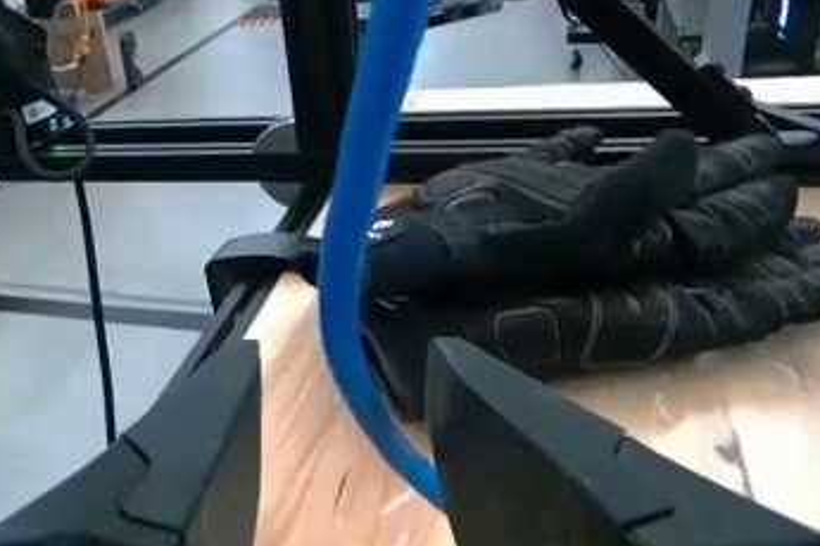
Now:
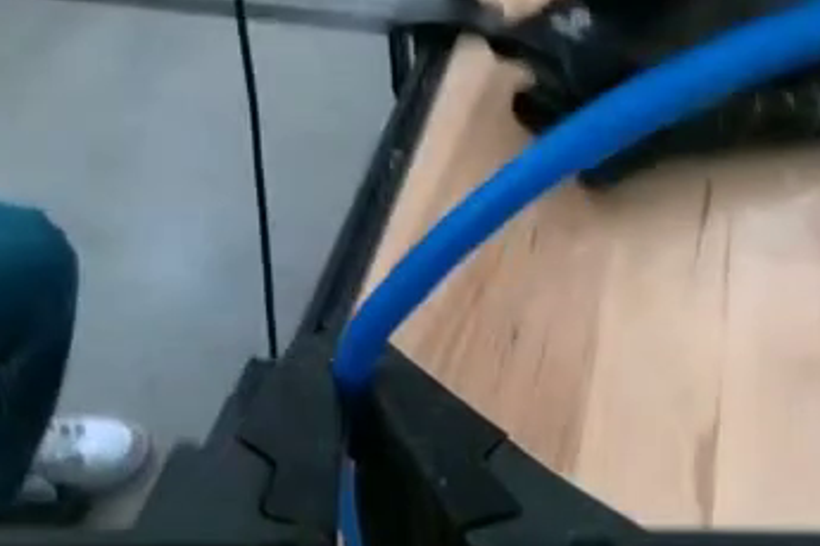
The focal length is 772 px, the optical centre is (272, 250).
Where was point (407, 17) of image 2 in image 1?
[226, 252]
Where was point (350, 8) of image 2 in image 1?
hidden
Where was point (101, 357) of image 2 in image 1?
out of view
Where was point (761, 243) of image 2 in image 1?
hidden
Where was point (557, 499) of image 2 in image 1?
on the gripper
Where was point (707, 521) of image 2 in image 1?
out of view
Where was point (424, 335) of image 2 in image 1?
out of view
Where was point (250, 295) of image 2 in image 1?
out of view
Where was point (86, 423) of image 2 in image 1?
out of view
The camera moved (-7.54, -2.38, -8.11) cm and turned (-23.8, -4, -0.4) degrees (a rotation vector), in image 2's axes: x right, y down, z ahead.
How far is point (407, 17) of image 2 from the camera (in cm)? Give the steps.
Match in image 1: (226, 252)
Lens distortion: small
With the camera's turn undone = (226, 252) rotated by (23.8, 4, 0.4) degrees = (280, -88)
Parallax in x = 280 - 407 = -127 px
Pixels from centre = 280 - 272 = 8 px
Depth = (focal length * move right - pixels from centre * move ahead) / parallax = (772 * (-7.54) - 8 * (-8.11)) / (-127) = (-5820.88 - (-64.88)) / (-127) = -5756 / (-127) = 45.3 cm
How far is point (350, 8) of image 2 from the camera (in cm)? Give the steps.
Match in image 1: hidden, so can't triangulate
Depth by eye: about 177.6 cm
